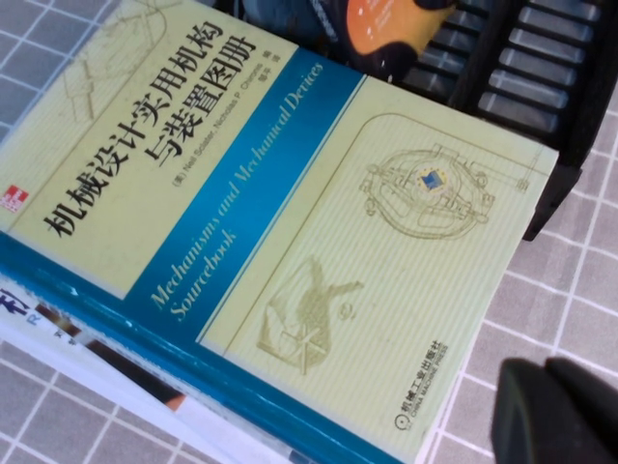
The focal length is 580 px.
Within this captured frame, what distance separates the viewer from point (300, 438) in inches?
10.17

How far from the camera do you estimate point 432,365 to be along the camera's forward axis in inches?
10.43

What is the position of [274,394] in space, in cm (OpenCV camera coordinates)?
(-1.2, 7.0, 26.4)

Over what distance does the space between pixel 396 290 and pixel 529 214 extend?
7.9 cm

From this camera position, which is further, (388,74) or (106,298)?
(388,74)

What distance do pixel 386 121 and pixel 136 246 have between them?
0.487 feet

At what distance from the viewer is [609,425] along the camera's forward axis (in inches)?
3.50

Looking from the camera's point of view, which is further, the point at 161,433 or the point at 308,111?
the point at 161,433

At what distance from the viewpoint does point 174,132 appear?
0.322 metres

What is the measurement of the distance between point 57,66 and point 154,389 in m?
0.288

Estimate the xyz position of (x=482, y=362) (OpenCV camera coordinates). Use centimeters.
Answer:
(11.8, 8.0, 37.9)

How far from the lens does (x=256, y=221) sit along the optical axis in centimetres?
29.8

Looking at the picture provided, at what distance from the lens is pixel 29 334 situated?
0.351 m

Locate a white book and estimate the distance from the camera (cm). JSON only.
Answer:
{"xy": [117, 373], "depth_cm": 33.1}

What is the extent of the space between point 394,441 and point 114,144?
0.211 m

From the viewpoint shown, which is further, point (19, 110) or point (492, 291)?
point (19, 110)

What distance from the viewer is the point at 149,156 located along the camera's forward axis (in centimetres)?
31.7

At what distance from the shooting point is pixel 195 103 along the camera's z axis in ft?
1.078
